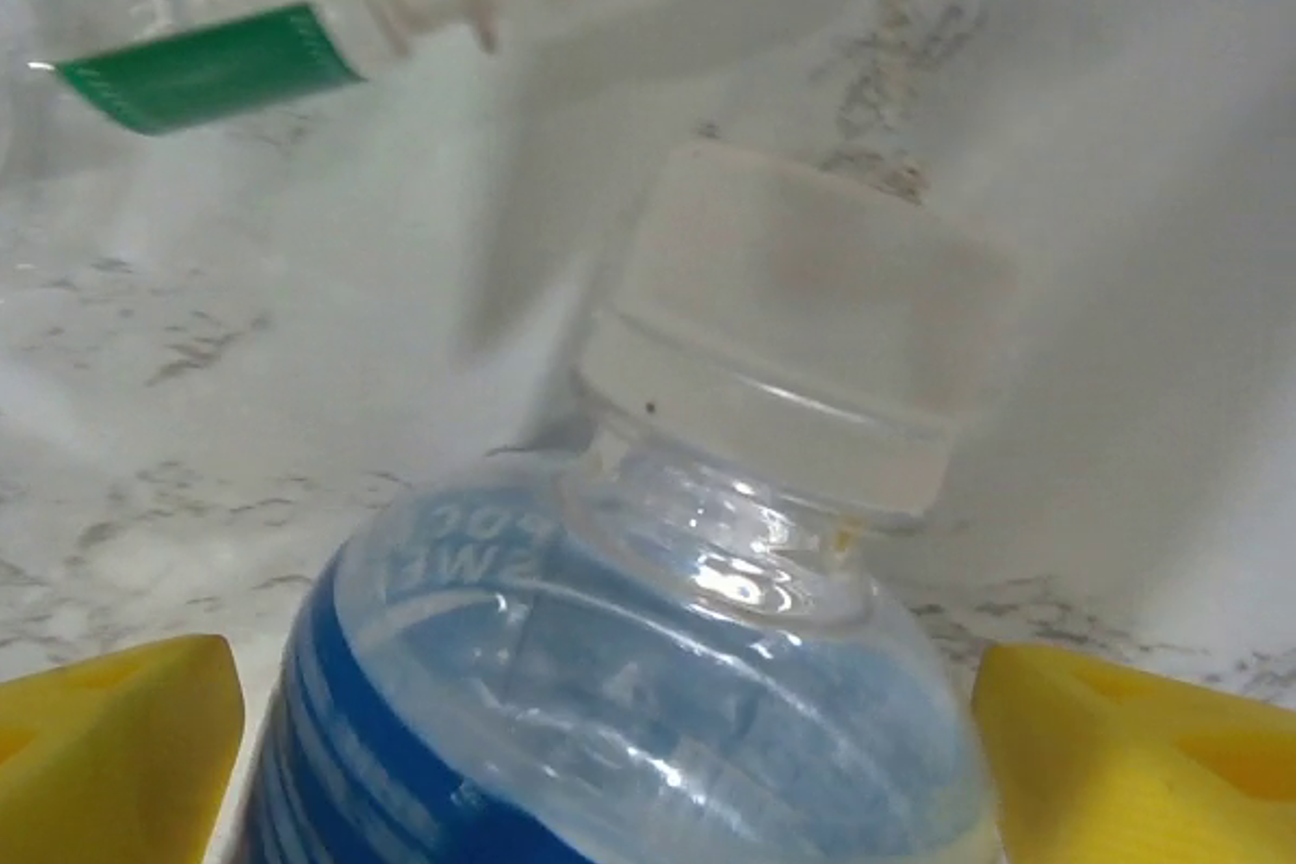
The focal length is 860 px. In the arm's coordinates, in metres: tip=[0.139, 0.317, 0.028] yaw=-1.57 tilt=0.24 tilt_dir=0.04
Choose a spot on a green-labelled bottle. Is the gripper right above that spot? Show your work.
Green-labelled bottle: pixel (191, 70)
Spot straight below the gripper: (607, 688)
Offset right in the picture: about -0.030 m
Offset up in the picture: about 0.062 m
Picture right, in the arm's axes = (cos(yaw), sin(yaw)) = (cos(-1.57), sin(-1.57)) = (0.001, -1.000)
Picture up, in the arm's axes = (-sin(yaw), cos(yaw)) = (1.000, 0.001)
Move = offset right * picture right + offset up * picture up = -0.030 * (0.001, -1.000) + 0.062 * (1.000, 0.001) = (0.062, 0.030) m
Target = tip + move = (0.139, 0.317) + (0.062, 0.030) = (0.201, 0.347) m
Length of the move = sqrt(0.062^2 + 0.030^2) = 0.069 m
Lined up (within 0.02 m)? 0.069 >= 0.02, so no
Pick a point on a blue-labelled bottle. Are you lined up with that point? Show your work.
Blue-labelled bottle: pixel (625, 700)
Spot straight below the gripper: (607, 688)
Offset right in the picture: about 0.002 m
Offset up in the picture: about 0.007 m
Picture right, in the arm's axes = (cos(yaw), sin(yaw)) = (cos(-1.57), sin(-1.57)) = (0.001, -1.000)
Picture up, in the arm's axes = (-sin(yaw), cos(yaw)) = (1.000, 0.001)
Move = offset right * picture right + offset up * picture up = 0.002 * (0.001, -1.000) + 0.007 * (1.000, 0.001) = (0.007, -0.002) m
Target = tip + move = (0.139, 0.317) + (0.007, -0.002) = (0.146, 0.315) m
Length of the move = sqrt(0.007^2 + (-0.002)^2) = 0.007 m
Lined up (within 0.02 m)? 0.007 < 0.02, so yes
